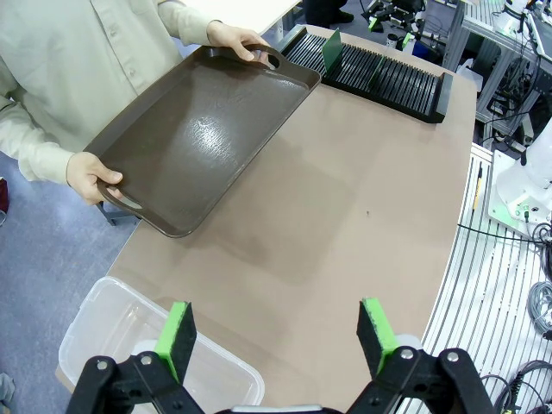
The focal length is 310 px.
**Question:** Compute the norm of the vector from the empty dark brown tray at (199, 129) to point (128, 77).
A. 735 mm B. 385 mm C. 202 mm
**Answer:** C

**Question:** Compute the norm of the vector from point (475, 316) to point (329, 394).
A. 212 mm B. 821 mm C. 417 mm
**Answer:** C

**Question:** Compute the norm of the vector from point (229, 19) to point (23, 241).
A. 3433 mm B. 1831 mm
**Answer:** B

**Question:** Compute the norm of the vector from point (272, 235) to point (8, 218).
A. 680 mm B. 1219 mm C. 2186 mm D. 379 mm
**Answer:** C

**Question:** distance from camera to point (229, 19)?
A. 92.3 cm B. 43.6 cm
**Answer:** A

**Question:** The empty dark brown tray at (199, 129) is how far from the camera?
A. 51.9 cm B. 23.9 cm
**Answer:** A

